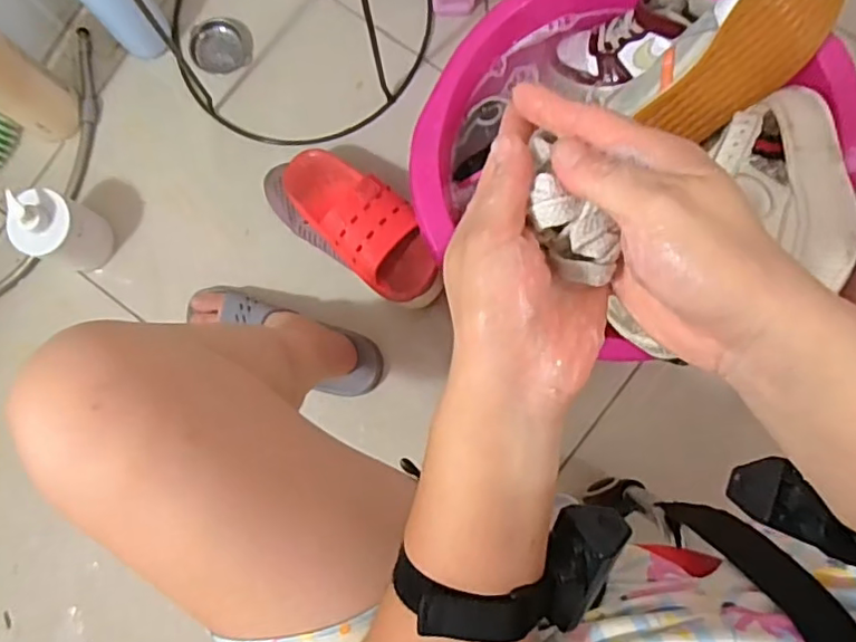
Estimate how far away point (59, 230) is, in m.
0.769
